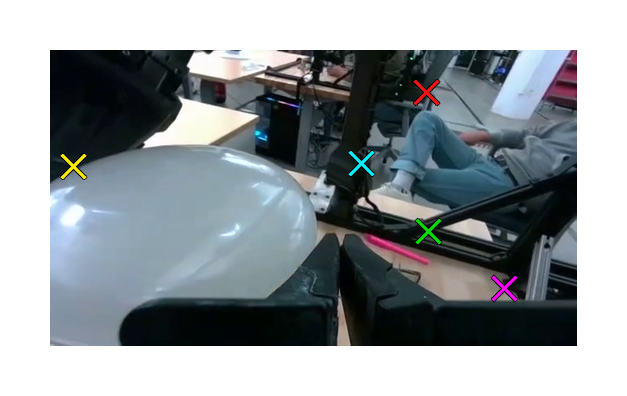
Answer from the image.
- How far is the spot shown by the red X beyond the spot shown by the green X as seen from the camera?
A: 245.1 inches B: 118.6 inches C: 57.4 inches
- C
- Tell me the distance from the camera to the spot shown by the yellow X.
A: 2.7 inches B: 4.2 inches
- B
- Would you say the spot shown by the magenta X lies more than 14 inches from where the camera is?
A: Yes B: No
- A
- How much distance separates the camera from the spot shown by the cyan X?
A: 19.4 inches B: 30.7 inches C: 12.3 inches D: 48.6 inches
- A
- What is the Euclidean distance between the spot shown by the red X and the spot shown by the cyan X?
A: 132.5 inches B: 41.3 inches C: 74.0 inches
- C
